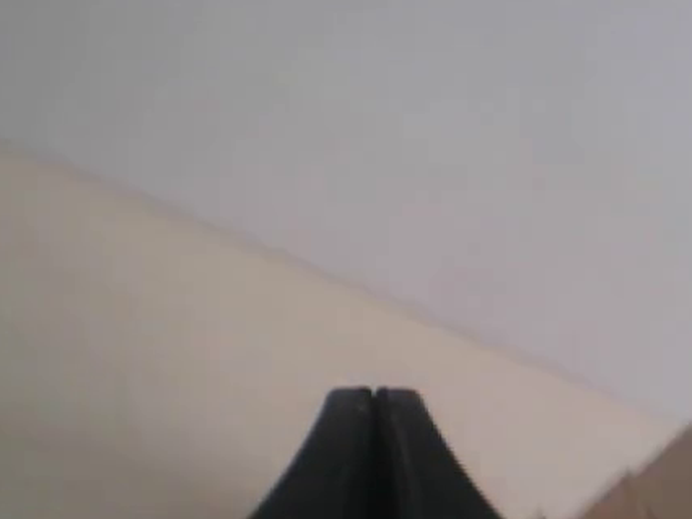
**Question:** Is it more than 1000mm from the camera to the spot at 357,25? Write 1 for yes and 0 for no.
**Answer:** 0

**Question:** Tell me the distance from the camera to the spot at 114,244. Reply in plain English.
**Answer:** From where the picture was taken, the spot at 114,244 is about 486mm away.

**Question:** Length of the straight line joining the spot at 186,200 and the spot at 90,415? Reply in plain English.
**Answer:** A straight line from the spot at 186,200 to the spot at 90,415 would be 192mm long.

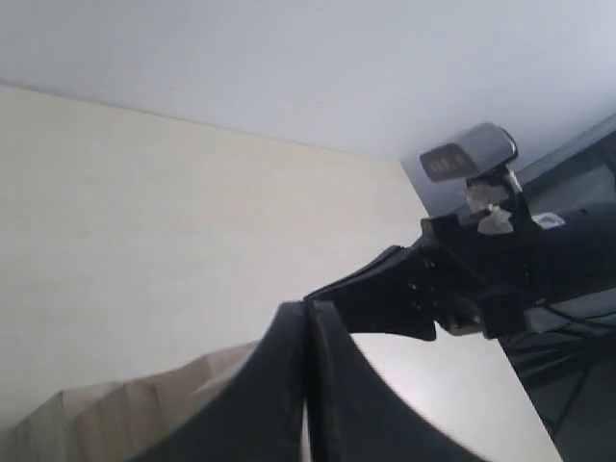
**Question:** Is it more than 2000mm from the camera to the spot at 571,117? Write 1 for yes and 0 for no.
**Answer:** 0

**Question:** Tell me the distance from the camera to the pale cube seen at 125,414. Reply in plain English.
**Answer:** From where the picture was taken, the pale cube seen at 125,414 is about 222mm away.

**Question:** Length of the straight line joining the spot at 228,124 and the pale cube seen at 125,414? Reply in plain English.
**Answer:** A straight line from the spot at 228,124 to the pale cube seen at 125,414 would be 452mm long.

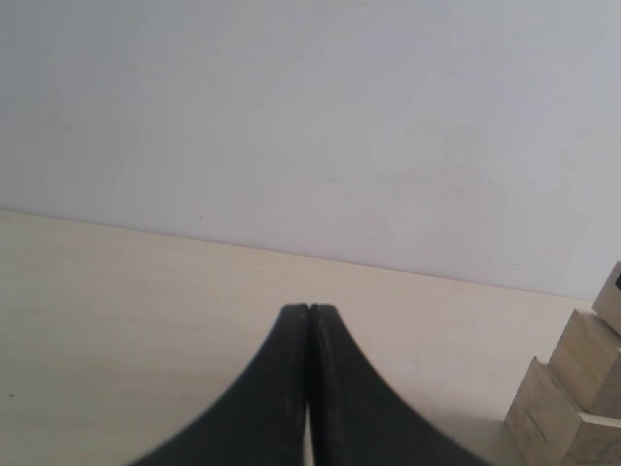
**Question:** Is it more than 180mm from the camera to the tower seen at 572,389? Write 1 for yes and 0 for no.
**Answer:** 1

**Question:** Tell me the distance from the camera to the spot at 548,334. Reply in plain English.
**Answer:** From where the picture was taken, the spot at 548,334 is about 664mm away.

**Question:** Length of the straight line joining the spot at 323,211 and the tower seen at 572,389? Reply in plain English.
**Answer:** A straight line from the spot at 323,211 to the tower seen at 572,389 would be 396mm long.

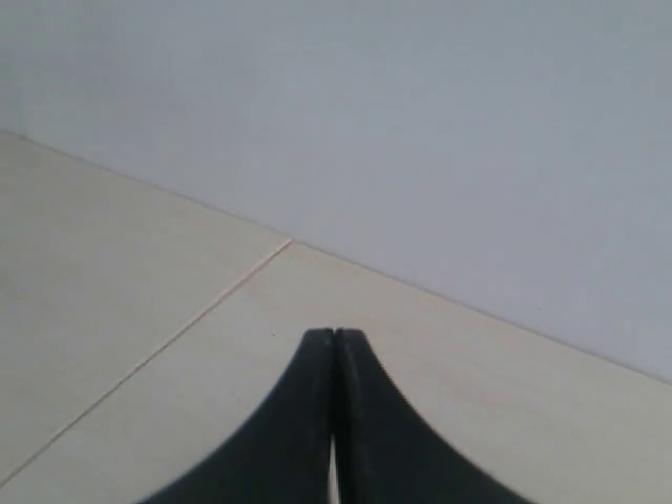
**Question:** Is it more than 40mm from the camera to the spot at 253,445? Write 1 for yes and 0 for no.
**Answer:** 1

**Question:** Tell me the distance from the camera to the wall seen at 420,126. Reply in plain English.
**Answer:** From where the picture was taken, the wall seen at 420,126 is about 612mm away.

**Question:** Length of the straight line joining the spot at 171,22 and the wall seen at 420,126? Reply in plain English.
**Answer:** A straight line from the spot at 171,22 to the wall seen at 420,126 would be 373mm long.

